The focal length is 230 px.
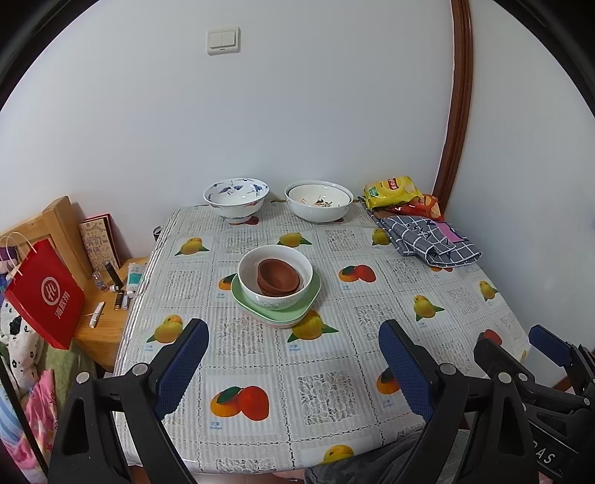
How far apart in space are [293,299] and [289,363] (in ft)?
0.328

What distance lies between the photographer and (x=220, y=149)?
60.0 centimetres

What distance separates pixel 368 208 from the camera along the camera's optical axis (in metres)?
0.700

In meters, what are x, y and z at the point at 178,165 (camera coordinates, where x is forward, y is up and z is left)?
(0.601, 0.289, 0.355)

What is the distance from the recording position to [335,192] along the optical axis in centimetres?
68.4

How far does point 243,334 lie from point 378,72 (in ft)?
2.601

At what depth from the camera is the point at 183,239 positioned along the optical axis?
54.6 cm

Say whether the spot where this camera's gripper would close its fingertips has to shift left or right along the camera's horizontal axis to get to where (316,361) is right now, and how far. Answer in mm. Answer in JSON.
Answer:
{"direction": "right", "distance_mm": 35}

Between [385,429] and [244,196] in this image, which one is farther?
[244,196]

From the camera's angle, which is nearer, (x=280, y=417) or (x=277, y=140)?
(x=280, y=417)

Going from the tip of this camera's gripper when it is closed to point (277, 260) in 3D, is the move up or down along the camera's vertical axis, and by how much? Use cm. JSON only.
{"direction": "up", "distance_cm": 3.3}

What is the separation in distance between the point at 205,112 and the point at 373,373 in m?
0.735

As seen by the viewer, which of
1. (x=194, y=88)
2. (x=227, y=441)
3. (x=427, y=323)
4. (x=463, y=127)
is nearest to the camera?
(x=227, y=441)

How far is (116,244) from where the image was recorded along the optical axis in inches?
27.92

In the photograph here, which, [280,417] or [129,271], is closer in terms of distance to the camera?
[280,417]

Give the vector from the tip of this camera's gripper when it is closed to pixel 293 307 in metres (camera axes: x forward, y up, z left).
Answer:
(0.227, -0.041, -0.001)

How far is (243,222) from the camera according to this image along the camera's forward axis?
0.618 meters

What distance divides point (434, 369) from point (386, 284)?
415mm

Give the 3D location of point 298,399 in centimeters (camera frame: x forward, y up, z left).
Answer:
(27.9, -19.7, -0.7)

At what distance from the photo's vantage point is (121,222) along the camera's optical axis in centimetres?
66.5

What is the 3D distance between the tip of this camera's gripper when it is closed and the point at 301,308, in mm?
234

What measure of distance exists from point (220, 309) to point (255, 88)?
1.894ft

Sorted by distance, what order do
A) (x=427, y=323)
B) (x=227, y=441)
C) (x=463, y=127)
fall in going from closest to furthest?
(x=227, y=441), (x=427, y=323), (x=463, y=127)

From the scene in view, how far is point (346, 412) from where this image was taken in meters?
0.263

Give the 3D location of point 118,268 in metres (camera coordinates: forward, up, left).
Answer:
(0.688, -0.035, 0.673)

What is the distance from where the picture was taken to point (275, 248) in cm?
41.7

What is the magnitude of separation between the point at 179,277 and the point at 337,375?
36.5cm
